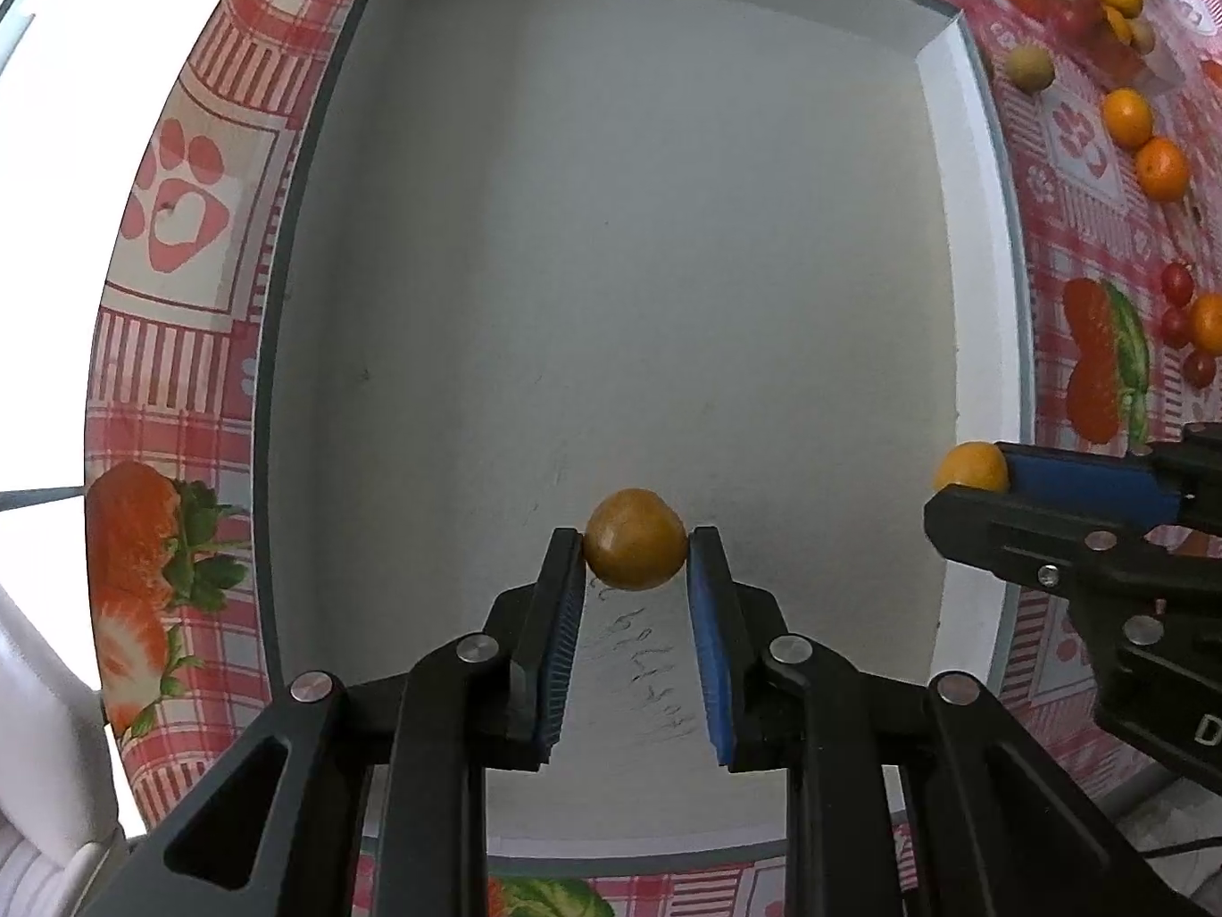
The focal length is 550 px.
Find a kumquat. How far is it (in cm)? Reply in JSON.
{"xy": [635, 537], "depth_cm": 12.4}
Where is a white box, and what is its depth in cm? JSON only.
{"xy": [974, 168], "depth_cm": 16.1}
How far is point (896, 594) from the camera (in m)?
0.165
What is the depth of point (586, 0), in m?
0.161
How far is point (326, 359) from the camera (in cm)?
14.1
